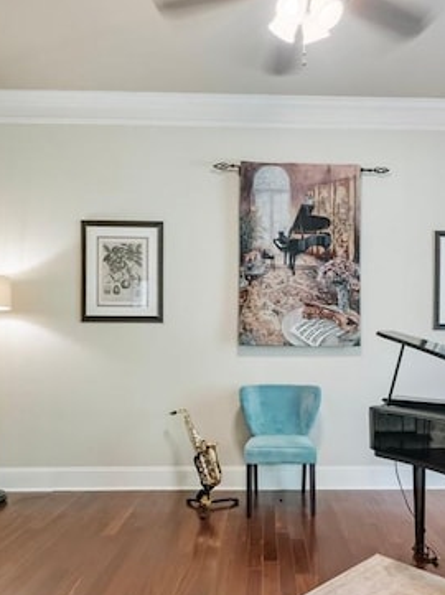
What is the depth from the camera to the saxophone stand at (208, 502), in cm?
337.1
